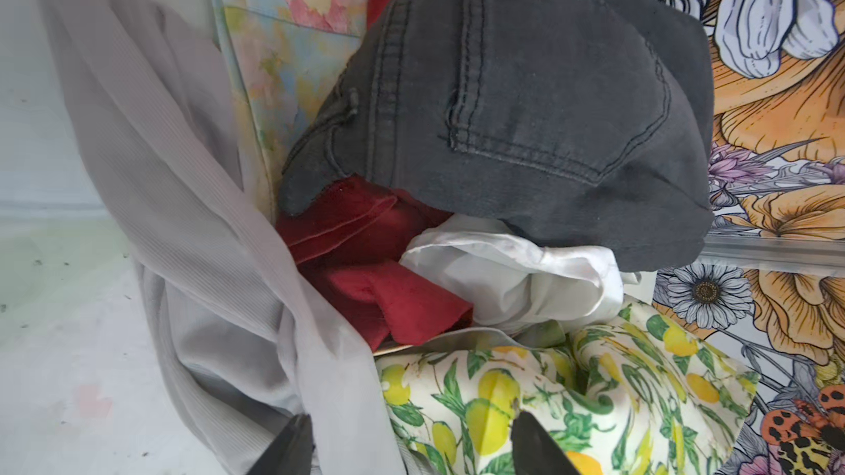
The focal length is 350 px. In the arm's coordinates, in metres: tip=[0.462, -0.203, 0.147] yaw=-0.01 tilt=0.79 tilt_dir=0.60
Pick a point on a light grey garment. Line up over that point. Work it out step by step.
Light grey garment: pixel (263, 355)
Spot straight below the gripper: (312, 366)
Error right in the image ≈ -0.011 m
Error up in the image ≈ -0.002 m
Image right, in the arm's axes = (cos(yaw), sin(yaw)) = (cos(-0.01), sin(-0.01)) = (1.000, -0.010)
Image up, in the arm's axes = (-sin(yaw), cos(yaw)) = (0.010, 1.000)
Move = error right * image right + error up * image up = -0.011 * (1.000, -0.010) + (-0.002) * (0.010, 1.000) = (-0.011, -0.002) m
Goal = tip + move = (0.462, -0.203) + (-0.011, -0.002) = (0.451, -0.205) m
Distance to move = sqrt((-0.011)^2 + (-0.002)^2) = 0.011 m
Lined up before the move (within 0.02 m)? 0.011 < 0.02, so yes
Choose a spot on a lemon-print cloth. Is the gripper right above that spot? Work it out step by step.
Lemon-print cloth: pixel (641, 400)
Spot straight below the gripper: (312, 366)
Error right in the image ≈ 0.124 m
Error up in the image ≈ -0.024 m
Image right, in the arm's axes = (cos(yaw), sin(yaw)) = (cos(-0.01), sin(-0.01)) = (1.000, -0.010)
Image up, in the arm's axes = (-sin(yaw), cos(yaw)) = (0.010, 1.000)
Move = error right * image right + error up * image up = 0.124 * (1.000, -0.010) + (-0.024) * (0.010, 1.000) = (0.124, -0.025) m
Goal = tip + move = (0.462, -0.203) + (0.124, -0.025) = (0.586, -0.228) m
Distance to move = sqrt(0.124^2 + (-0.025)^2) = 0.126 m
Lined up (within 0.02 m)? 0.126 >= 0.02, so no
